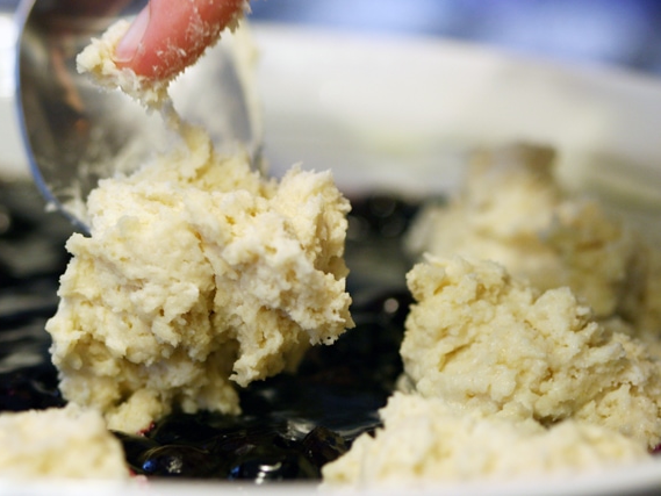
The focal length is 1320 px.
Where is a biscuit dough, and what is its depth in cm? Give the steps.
Location: (471, 447)
Endpoints: (324, 466), (640, 445)
Apparent size = sqrt((640 - 324)^2 + (466 - 445)^2) = 317 px
Actual size ≈ 4.2 cm
Distance = focal length * actual size / apparent size = 1320 * 4.2 / 317 = 17.5 cm
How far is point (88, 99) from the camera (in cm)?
25.7
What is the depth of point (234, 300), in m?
0.200
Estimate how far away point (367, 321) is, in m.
0.250
